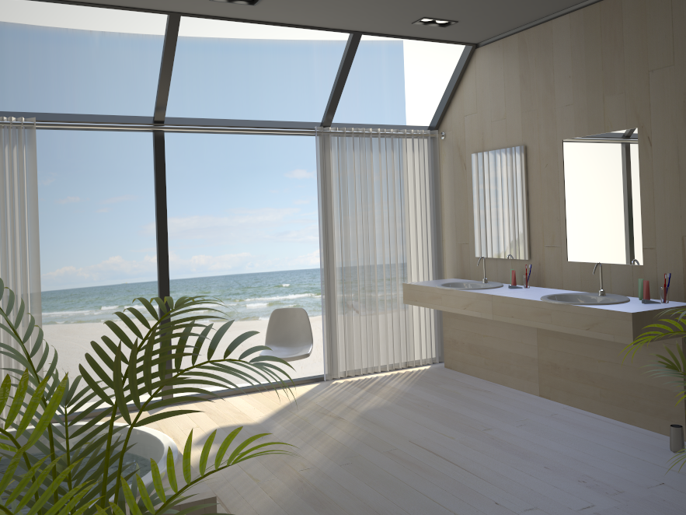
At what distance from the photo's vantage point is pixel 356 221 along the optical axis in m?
5.74

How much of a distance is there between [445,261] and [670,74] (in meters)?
2.71

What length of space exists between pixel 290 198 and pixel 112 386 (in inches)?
568

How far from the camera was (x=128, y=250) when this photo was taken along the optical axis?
49.2 ft

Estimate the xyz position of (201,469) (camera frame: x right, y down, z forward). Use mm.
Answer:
(-303, 452, 1518)

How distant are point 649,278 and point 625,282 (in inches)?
7.5

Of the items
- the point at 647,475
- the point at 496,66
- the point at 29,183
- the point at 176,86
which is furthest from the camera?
the point at 176,86

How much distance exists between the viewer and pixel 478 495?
11.0 ft

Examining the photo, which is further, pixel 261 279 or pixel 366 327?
pixel 261 279

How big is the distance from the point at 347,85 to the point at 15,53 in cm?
706

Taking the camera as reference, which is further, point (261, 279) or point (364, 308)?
point (261, 279)

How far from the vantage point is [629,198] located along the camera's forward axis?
434 cm

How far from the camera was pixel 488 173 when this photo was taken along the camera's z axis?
219 inches

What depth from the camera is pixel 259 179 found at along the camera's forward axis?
15743 millimetres

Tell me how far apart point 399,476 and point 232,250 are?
1243 centimetres

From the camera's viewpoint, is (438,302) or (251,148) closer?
(438,302)

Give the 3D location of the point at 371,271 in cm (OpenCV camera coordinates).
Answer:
(25, 11, 588)

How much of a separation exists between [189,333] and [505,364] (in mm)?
4089

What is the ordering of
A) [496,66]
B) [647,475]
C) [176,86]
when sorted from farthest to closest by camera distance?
1. [176,86]
2. [496,66]
3. [647,475]

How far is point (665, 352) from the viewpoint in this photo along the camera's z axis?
13.2 feet

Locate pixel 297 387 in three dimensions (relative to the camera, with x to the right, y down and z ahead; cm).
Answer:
(-36, 104, 565)

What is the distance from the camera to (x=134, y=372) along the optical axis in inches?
62.3

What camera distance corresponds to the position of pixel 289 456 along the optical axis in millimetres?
4028
